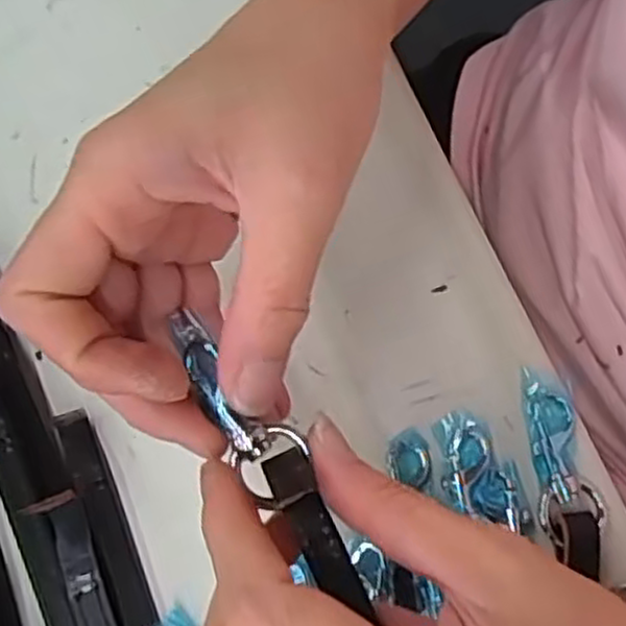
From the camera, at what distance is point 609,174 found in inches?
12.44

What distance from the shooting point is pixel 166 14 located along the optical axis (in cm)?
32.2

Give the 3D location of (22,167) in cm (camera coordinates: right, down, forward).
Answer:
(-11.6, -5.8, 31.4)

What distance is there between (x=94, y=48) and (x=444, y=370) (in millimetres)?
194

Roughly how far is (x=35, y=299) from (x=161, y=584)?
129mm

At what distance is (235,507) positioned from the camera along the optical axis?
0.189 metres

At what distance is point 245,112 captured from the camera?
192mm

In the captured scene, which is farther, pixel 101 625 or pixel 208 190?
pixel 101 625

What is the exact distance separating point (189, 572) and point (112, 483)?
42 millimetres

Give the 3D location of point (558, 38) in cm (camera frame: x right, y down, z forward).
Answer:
(12.5, -14.0, 39.1)

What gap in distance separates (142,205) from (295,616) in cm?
10.2

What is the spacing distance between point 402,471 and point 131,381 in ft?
0.369

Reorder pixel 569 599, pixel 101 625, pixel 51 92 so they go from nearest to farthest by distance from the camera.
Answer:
pixel 569 599
pixel 101 625
pixel 51 92

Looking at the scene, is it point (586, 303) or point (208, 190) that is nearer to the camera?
point (208, 190)

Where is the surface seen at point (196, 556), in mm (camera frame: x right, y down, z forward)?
(-41, 87, 277)

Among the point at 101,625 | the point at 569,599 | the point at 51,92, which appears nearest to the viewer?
the point at 569,599

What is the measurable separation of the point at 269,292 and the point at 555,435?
0.405 feet

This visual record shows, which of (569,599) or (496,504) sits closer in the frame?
(569,599)

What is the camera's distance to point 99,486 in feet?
0.908

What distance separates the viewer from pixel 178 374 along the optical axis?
0.653 feet

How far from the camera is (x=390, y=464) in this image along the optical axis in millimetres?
268

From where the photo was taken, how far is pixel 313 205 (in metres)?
0.194

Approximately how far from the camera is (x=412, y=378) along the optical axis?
0.278 m
